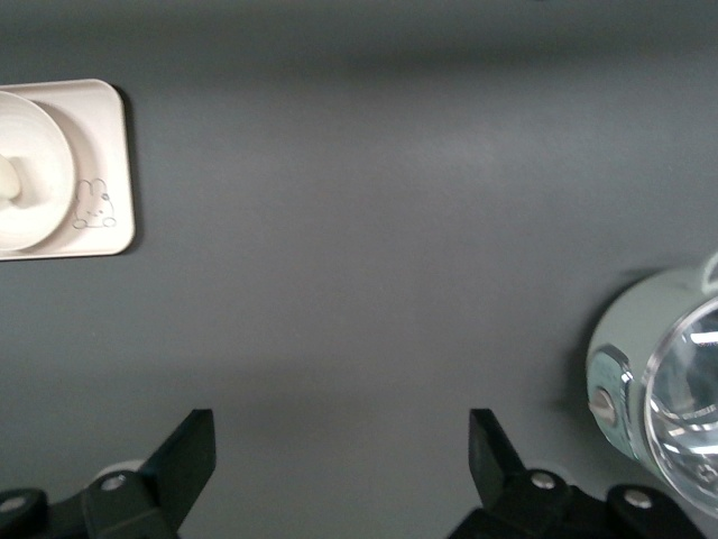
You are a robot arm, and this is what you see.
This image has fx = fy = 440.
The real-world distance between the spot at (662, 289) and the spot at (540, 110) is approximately twenty-five centimetres.
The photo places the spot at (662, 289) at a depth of forty-seven centimetres.
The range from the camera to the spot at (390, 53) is fifty-three centimetres.
